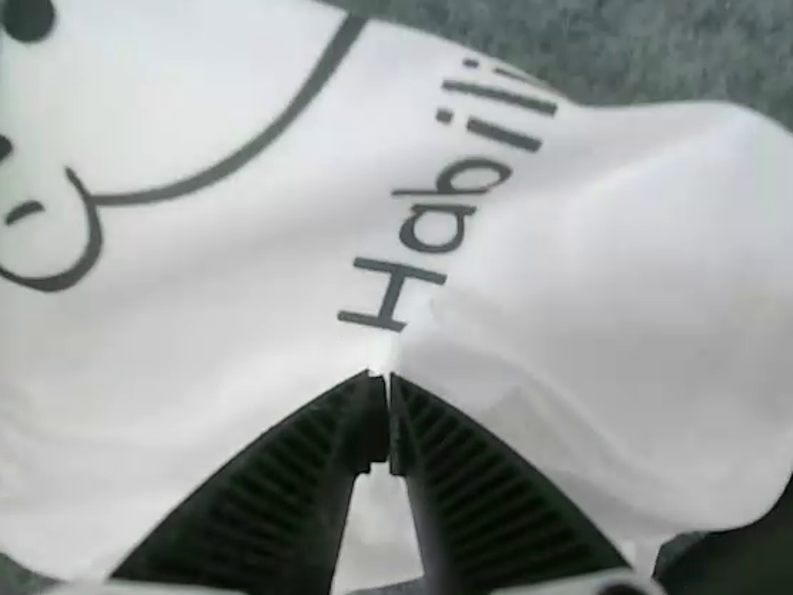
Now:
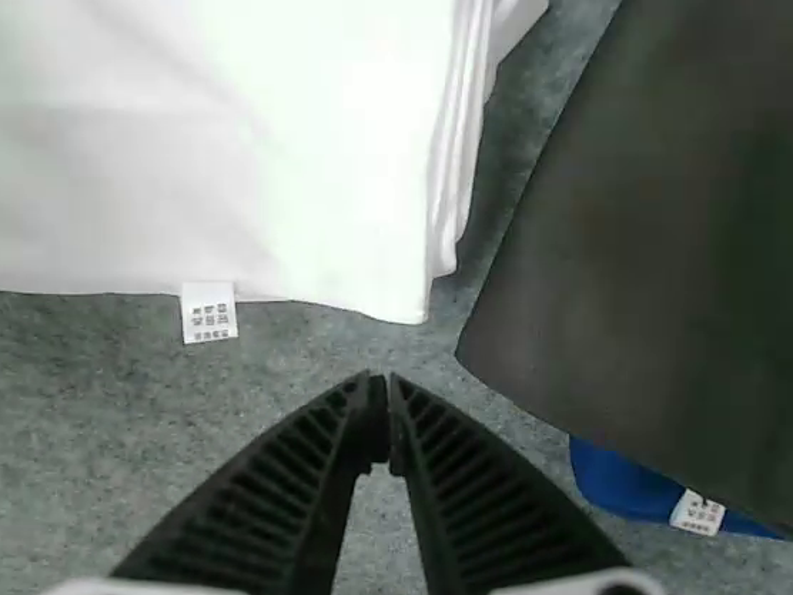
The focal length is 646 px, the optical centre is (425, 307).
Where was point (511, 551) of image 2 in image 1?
on the gripper
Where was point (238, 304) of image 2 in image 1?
[357, 589]
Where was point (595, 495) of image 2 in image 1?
out of view
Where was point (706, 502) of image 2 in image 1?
out of view
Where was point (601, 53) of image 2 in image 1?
out of view
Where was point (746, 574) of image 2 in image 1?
out of view
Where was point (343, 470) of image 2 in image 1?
on the gripper
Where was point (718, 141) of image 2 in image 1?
out of view
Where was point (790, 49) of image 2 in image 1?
out of view
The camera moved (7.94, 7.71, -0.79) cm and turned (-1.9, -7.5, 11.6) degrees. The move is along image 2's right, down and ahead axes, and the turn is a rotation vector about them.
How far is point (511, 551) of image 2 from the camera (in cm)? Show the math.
Same point in image 1: it moves with the camera, so can't triangulate
Depth ≈ 8.7 cm
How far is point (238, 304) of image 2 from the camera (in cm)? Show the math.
Same point in image 1: (357, 589)
Lens distortion: small
Corrected for the turn = (357, 589) rotated by (1.9, 7.5, -11.6) degrees = (497, 563)
Shift in x = 497 − 238 = 259 px
Pixels from centre = 497 − 425 = 72 px
Depth = (focal length × move right − pixels from centre × move ahead) ÷ shift = (646 × 7.94 − 72 × (-0.79)) ÷ 259 = (5129.24 − (-56.88)) ÷ 259 = 5186.12 ÷ 259 = 20.0 cm
